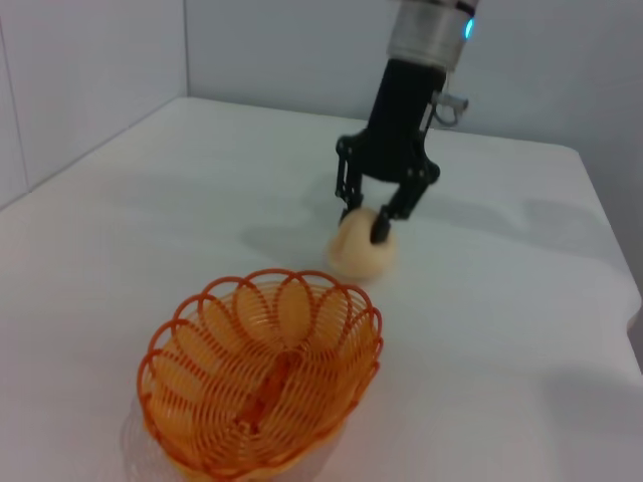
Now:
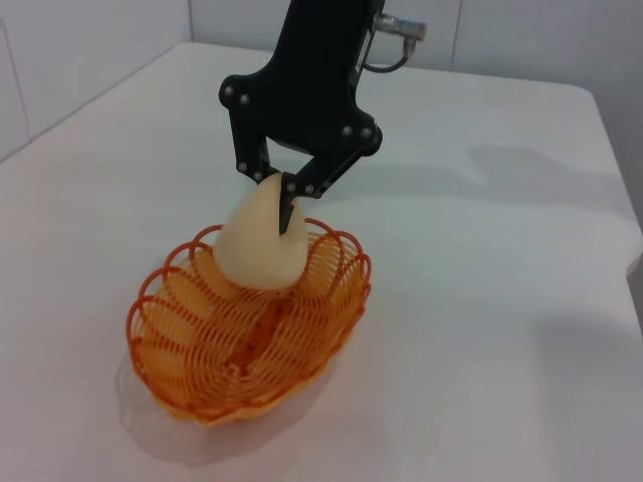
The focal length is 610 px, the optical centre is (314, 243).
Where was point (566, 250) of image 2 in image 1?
[566, 305]
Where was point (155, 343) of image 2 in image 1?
[164, 399]
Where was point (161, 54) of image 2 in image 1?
[159, 108]
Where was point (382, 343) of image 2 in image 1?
[391, 399]
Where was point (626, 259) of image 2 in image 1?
[625, 315]
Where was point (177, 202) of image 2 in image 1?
[178, 253]
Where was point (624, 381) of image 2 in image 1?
[634, 437]
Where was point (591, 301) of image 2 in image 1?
[595, 357]
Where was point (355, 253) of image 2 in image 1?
[363, 307]
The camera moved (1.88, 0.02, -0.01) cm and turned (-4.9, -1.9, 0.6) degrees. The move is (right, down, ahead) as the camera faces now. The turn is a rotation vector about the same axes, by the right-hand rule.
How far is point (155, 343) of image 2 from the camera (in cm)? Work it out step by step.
In image 1: (164, 399)
Lens distortion: small
Without the rotation = (164, 399) rotated by (4.9, 1.9, -0.6) degrees = (189, 345)
Shift in x = 189 - 155 = 34 px
Pixels from centre = 189 - 314 = -125 px
Depth = (focal length * move right - pixels from centre * move ahead) / shift = (610 * 1.88 - (-125) * (-0.01)) / 34 = (1146.8 - 1.25) / 34 = 1145.55 / 34 = 33.7 cm
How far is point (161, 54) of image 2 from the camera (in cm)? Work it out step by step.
In image 1: (159, 108)
Lens distortion: small
Without the rotation = (159, 108) rotated by (4.9, 1.9, -0.6) degrees = (175, 55)
Shift in x = 175 - 161 = 14 px
Pixels from centre = 175 - 314 = -139 px
Depth = (focal length * move right - pixels from centre * move ahead) / shift = (610 * 1.88 - (-139) * (-0.01)) / 14 = (1146.8 - 1.39) / 14 = 1145.41 / 14 = 81.8 cm
